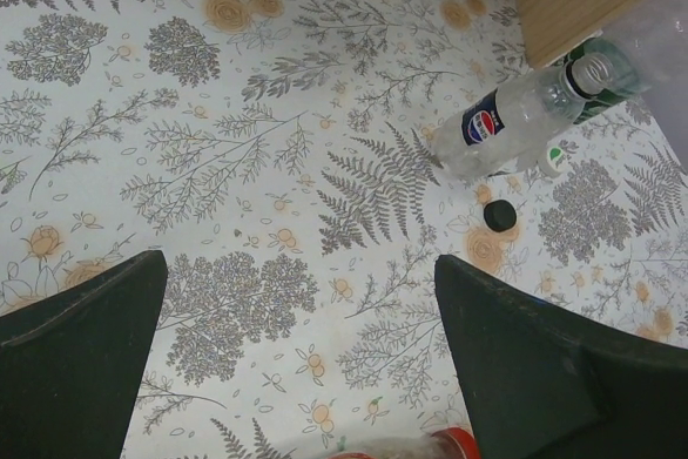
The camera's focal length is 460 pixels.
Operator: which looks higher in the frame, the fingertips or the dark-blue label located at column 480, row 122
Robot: In the frame, the dark-blue label located at column 480, row 122 appears higher than the fingertips.
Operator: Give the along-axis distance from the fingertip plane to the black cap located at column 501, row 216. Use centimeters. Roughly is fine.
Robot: 19 cm along the approach axis.
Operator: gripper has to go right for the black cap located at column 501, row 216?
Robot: Yep.
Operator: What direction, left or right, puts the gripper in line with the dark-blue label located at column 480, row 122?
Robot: Confirmed: right.
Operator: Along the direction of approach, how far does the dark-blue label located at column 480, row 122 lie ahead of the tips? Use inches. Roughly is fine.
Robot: Estimated 8 in.
